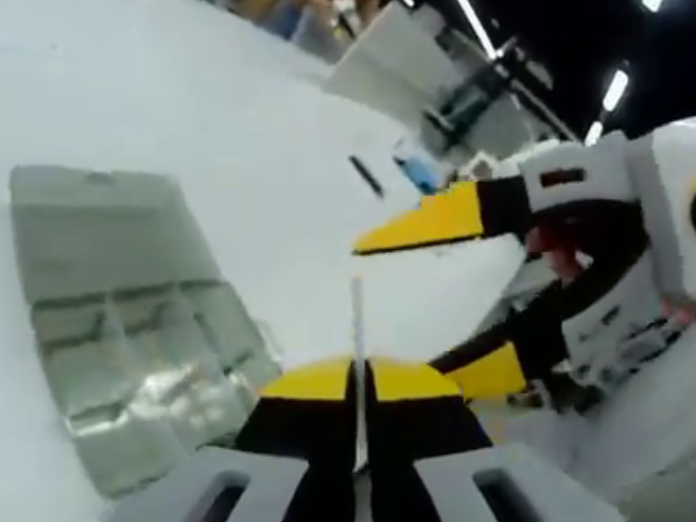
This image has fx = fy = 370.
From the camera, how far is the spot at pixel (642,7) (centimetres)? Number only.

205.8

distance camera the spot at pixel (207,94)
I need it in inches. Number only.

21.8

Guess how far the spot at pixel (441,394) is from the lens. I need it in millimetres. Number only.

88

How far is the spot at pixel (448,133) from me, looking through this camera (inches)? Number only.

79.4

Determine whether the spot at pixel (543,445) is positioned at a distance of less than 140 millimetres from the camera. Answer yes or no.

No

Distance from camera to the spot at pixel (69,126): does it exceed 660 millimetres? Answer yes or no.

No

